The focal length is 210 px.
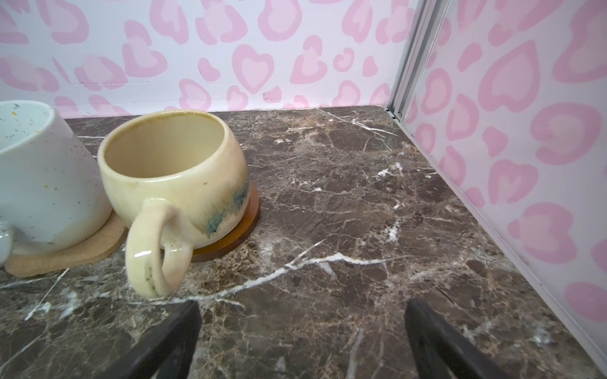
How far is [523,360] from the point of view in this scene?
0.15 metres

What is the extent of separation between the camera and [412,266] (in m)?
0.20

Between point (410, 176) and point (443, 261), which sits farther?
point (410, 176)

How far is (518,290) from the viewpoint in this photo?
0.619ft

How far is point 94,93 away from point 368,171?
1.579 feet

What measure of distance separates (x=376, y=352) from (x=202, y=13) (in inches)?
17.76

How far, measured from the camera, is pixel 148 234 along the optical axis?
0.12m

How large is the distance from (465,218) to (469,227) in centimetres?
1.2

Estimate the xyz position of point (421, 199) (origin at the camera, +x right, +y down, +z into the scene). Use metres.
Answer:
(0.146, 0.012, 0.258)

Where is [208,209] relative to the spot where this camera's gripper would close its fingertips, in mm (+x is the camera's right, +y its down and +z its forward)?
(-64, -37, 55)

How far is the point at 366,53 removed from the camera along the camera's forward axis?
0.40 metres

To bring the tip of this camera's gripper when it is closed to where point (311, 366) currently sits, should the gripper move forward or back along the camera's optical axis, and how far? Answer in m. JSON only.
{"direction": "forward", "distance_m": 0.054}

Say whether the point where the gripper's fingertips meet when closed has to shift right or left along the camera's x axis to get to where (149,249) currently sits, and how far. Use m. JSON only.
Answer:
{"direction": "left", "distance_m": 0.080}

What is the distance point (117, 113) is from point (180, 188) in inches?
15.74

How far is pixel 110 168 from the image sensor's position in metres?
0.14

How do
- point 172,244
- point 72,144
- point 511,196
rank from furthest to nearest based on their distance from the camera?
point 511,196
point 72,144
point 172,244

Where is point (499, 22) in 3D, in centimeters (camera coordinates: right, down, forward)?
(25.2, -20.0, 27.1)

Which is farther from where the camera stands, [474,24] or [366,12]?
[366,12]

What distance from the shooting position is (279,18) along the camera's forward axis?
1.126ft

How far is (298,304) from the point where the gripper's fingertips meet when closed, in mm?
89

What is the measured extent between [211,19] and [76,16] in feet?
0.61

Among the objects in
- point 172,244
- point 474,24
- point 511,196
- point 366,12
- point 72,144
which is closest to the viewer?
point 172,244

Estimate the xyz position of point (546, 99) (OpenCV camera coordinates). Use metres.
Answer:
(0.268, -0.092, 0.233)

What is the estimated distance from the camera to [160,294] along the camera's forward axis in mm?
123

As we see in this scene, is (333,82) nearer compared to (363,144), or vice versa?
(363,144)

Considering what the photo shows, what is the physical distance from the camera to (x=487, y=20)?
0.28m

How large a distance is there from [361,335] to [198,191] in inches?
6.08
